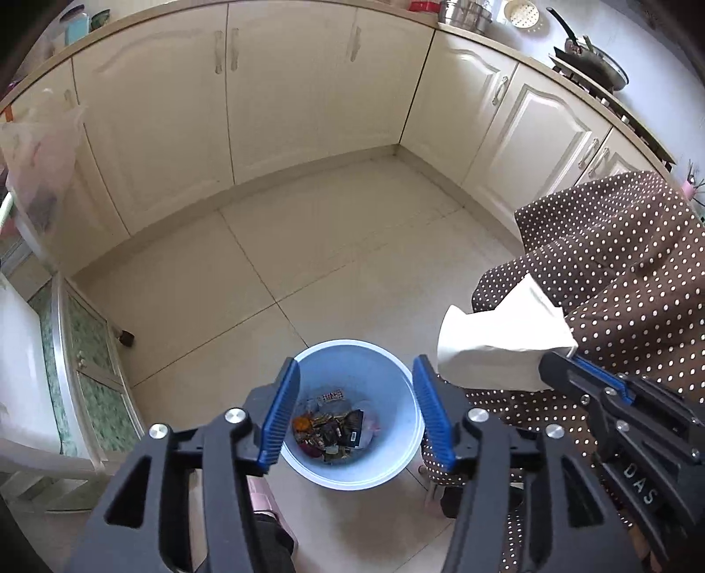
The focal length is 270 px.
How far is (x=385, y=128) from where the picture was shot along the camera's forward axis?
1.106 m

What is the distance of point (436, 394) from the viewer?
0.093 metres

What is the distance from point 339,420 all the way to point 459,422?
0.538 meters

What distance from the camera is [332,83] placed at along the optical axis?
74.7 cm

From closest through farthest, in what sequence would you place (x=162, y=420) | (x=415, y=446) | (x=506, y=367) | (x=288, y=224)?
(x=506, y=367) < (x=415, y=446) < (x=162, y=420) < (x=288, y=224)

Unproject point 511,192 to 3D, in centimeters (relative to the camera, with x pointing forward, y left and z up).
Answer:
(92.3, -64.2, 41.7)

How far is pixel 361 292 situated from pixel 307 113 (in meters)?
0.666

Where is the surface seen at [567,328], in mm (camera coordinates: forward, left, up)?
(123, -125, -20)

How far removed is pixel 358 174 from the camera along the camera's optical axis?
114.8 cm

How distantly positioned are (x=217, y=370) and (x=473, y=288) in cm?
86.2

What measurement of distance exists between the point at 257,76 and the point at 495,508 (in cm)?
93.3

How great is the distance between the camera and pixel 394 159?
1.290 meters

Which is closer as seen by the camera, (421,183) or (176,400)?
(176,400)

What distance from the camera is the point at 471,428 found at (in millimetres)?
72

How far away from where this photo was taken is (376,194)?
108.8 cm

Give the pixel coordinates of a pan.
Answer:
(591, 60)

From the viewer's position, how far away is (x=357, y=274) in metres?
0.852

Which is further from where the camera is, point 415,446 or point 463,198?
point 463,198
